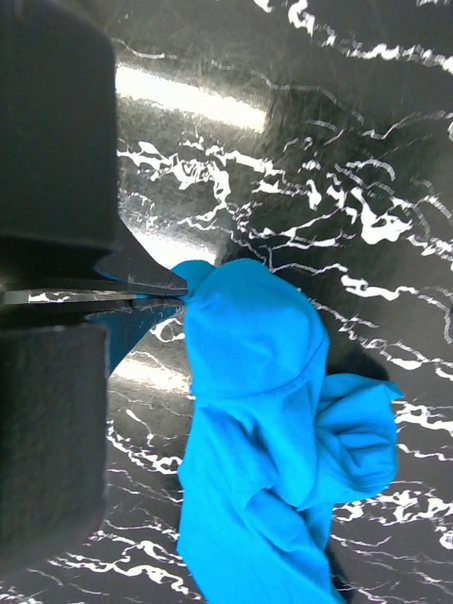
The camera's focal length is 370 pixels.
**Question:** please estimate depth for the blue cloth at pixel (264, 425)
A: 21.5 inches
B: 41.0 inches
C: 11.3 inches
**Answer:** C

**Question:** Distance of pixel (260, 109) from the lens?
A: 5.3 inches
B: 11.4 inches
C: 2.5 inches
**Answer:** B

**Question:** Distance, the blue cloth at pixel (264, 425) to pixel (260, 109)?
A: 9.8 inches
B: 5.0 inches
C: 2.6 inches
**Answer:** A

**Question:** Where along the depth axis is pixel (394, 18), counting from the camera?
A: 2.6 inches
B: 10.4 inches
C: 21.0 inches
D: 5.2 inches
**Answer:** B

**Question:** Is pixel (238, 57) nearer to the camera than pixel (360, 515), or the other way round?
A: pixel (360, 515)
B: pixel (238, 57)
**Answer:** B

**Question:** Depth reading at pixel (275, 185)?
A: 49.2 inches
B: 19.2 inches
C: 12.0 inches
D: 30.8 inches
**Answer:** C

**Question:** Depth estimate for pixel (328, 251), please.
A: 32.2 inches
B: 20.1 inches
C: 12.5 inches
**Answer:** C

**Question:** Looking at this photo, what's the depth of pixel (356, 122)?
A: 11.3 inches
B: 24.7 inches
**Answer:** A

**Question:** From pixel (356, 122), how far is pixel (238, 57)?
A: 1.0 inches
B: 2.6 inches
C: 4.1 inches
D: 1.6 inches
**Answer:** C

